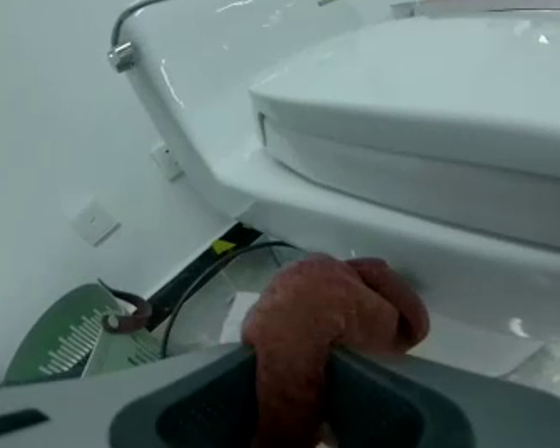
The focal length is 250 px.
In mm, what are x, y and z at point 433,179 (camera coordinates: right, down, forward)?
(60, -17, 88)

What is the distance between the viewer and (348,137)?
0.109 metres

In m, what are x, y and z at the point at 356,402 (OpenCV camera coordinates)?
(0.027, 0.065, 0.077)

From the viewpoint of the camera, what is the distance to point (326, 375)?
9.4cm

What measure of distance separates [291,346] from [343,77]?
0.139 meters

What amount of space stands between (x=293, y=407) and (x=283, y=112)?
15.5 centimetres

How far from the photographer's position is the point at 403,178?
9.9 centimetres

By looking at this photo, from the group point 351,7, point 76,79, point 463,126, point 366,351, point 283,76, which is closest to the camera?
point 463,126

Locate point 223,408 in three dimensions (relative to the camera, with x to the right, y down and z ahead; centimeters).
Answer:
(-2.0, 6.3, 7.4)

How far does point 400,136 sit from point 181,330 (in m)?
0.749

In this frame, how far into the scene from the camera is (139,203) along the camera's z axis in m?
0.592

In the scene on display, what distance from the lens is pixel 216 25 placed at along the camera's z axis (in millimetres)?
273

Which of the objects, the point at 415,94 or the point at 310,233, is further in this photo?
the point at 310,233

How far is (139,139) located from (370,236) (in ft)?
1.980

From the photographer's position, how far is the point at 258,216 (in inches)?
10.49

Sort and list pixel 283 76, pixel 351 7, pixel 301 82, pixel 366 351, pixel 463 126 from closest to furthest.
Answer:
pixel 463 126 → pixel 366 351 → pixel 301 82 → pixel 283 76 → pixel 351 7

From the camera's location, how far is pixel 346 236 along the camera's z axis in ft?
0.517

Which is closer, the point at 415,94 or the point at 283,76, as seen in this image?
the point at 415,94

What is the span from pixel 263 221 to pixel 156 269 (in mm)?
541

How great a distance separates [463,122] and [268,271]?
0.665m

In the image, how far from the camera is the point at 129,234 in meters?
0.600

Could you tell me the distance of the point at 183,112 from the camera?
271 mm

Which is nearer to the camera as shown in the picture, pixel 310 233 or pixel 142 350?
pixel 310 233
